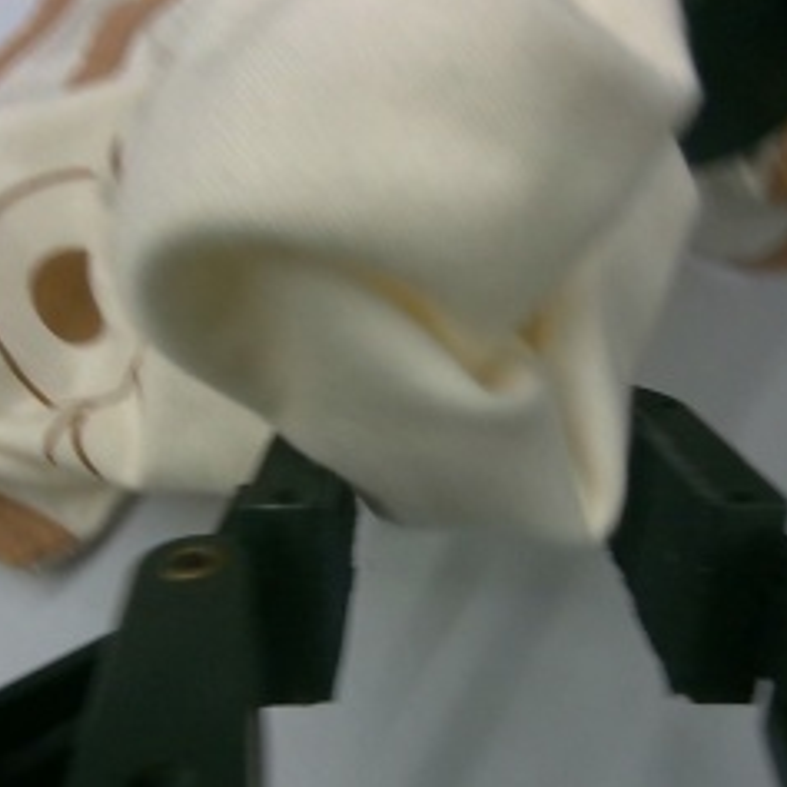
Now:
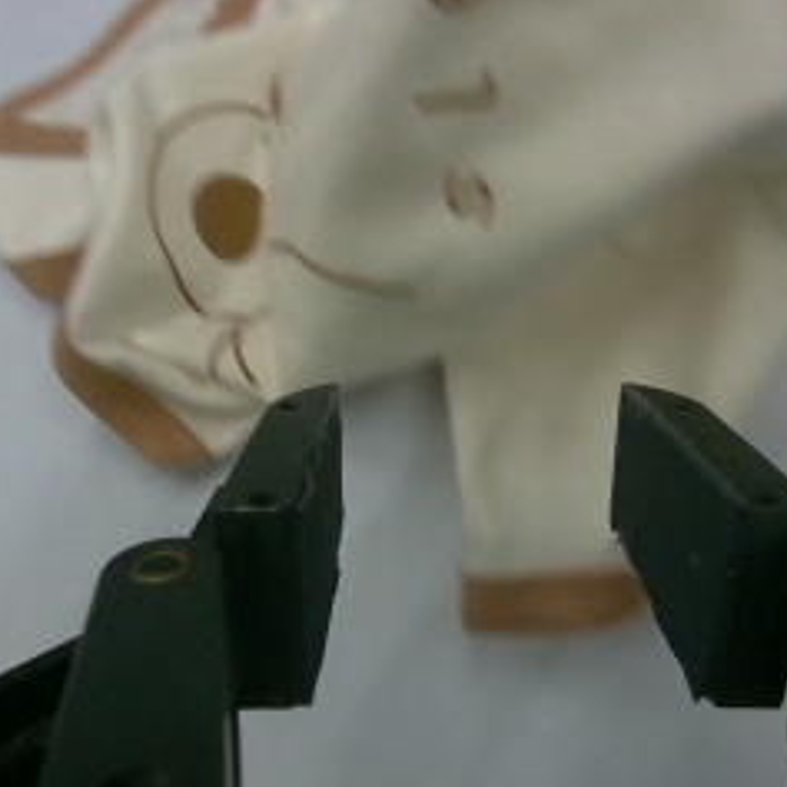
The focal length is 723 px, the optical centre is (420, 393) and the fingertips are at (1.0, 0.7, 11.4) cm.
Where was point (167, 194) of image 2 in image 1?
out of view
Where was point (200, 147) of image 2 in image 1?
[40, 220]
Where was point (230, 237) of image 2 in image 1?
[77, 317]
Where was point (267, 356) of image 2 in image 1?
[127, 433]
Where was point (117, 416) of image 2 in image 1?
out of view
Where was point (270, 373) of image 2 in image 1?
[130, 450]
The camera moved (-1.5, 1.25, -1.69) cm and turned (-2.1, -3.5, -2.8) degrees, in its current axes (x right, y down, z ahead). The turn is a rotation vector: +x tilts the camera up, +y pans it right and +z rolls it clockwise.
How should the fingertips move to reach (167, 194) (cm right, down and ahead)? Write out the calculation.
In image 1: out of view, so can't triangulate
Depth ~ 17.6 cm
Right of the camera = (x - centre x) * depth / focal length = (167 - 420) * 17.6 / 723 = -6.2 cm
Down from the camera = (y - centre y) * depth / focal length = (194 - 393) * 17.6 / 723 = -4.8 cm
From the fingertips = (right, down, depth) - fingertips = (-6.2, -4.8, 17.6) - (1.0, 0.7, 11.4) = (-7.2, -5.5, 6.2) cm
Between the fingers? no
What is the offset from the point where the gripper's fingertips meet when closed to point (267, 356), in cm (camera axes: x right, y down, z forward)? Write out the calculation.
In image 1: (127, 433)
Lens distortion: small
Corrected for the turn = (127, 433) rotated by (2.1, 3.5, 2.8) degrees = (177, 393)
Parallax in x = 177 - 267 = -90 px
Pixels from centre = 177 - 420 = -243 px
Depth = (focal length * move right - pixels from centre * move ahead) / parallax = (723 * (-1.5) - (-243) * (-1.69)) / (-90) = (-1084.5 - 410.67) / (-90) = -1495.17 / (-90) = 16.6 cm
Right of the camera = (x - centre x) * depth / focal length = (267 - 420) * 16.6 / 723 = -3.5 cm
Down from the camera = (y - centre y) * depth / focal length = (356 - 393) * 16.6 / 723 = -0.8 cm
From the fingertips = (right, down, depth) - fingertips = (-3.5, -0.8, 16.6) - (1.0, 0.7, 11.4) = (-4.5, -1.5, 5.2) cm
Between the fingers? no
